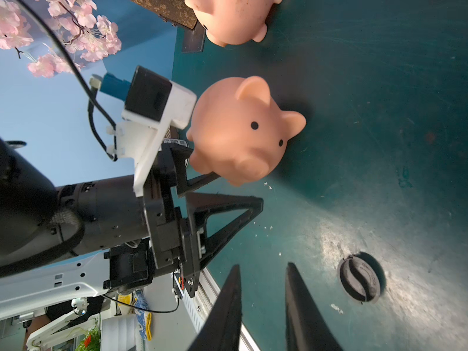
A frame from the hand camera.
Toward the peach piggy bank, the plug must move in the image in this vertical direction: up.
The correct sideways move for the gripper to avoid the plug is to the left.
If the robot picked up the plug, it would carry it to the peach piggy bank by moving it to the left in the frame.
